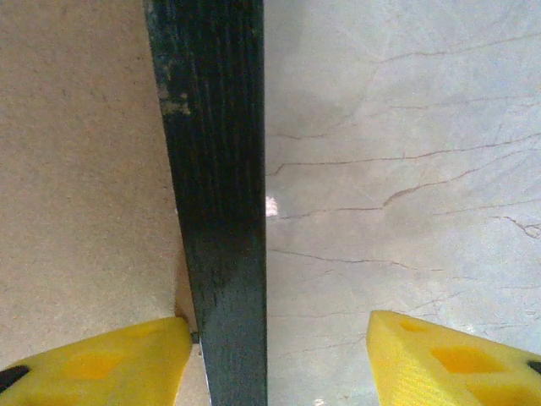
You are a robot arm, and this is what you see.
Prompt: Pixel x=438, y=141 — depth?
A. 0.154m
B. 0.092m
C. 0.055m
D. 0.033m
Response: B

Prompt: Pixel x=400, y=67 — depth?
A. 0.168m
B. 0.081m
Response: B

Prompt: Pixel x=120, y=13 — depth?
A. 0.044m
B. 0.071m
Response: B

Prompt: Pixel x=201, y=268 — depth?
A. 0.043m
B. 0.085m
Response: B

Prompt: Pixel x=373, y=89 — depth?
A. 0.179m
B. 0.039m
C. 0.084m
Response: C

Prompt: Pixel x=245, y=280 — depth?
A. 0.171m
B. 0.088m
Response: B

